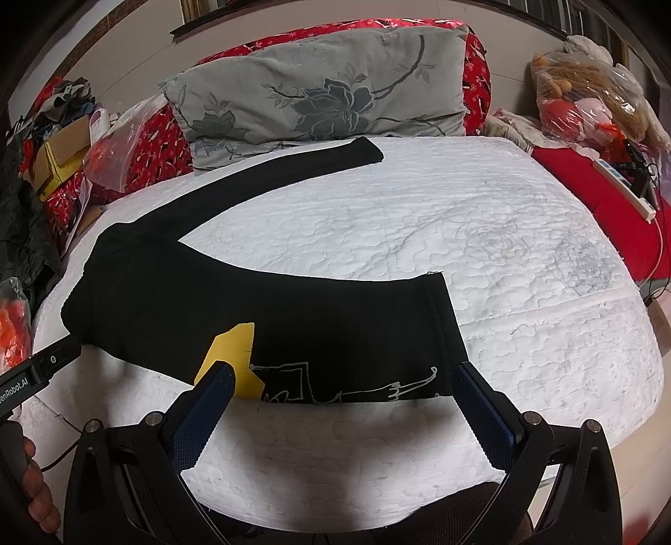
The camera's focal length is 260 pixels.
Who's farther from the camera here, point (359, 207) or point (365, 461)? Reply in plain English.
Comparing point (365, 461) and point (359, 207), the more distant object is point (359, 207).
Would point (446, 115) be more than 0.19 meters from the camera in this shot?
Yep.
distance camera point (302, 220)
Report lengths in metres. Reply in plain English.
Measured from the camera, point (302, 220) is 0.295 meters away.
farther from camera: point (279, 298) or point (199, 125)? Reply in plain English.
Of point (279, 298) and point (199, 125), the one with the larger depth is point (199, 125).
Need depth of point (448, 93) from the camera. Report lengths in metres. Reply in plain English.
In this image, the depth of point (448, 93) is roughly 0.386 meters.
